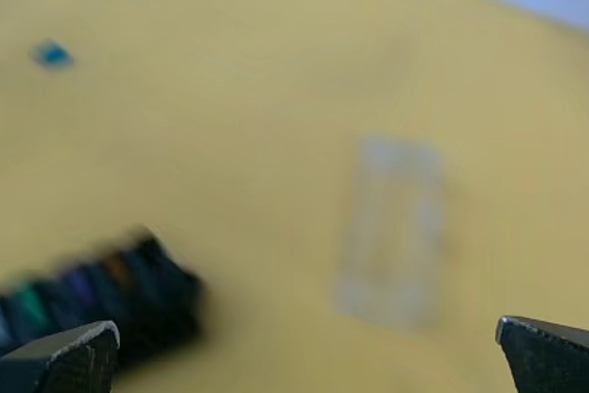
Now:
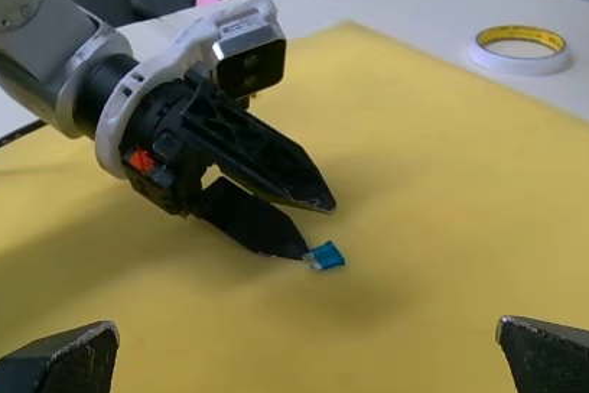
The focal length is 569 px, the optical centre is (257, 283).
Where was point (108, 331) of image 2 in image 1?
on the gripper
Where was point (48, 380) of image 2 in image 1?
on the gripper
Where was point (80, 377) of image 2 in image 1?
on the gripper
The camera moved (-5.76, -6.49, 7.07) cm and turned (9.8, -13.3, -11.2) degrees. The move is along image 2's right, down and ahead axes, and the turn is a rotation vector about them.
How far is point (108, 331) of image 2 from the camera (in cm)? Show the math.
Same point in image 1: it moves with the camera, so can't triangulate
Estimated depth ~ 10.2 cm
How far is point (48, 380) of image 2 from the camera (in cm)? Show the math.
Same point in image 1: it moves with the camera, so can't triangulate
Estimated depth ~ 7.1 cm
